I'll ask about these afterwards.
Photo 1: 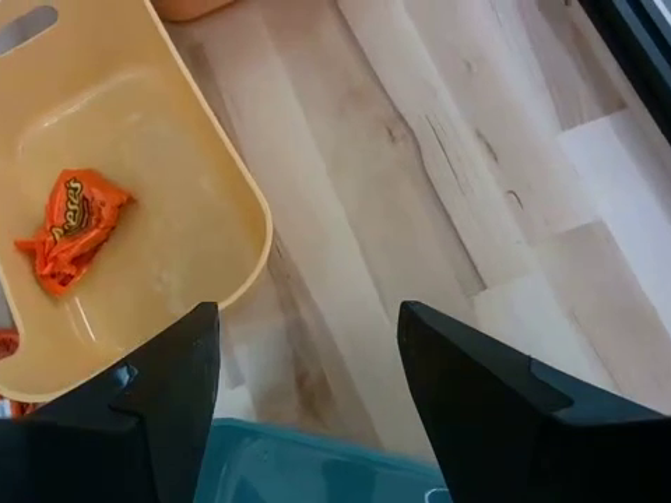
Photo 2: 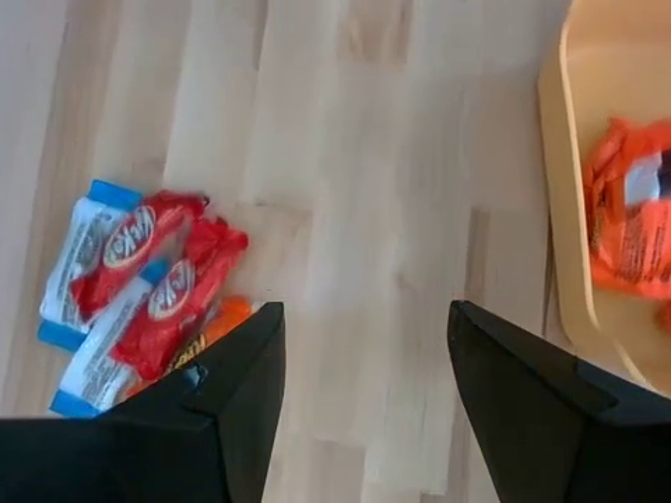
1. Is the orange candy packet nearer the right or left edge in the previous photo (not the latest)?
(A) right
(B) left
(B)
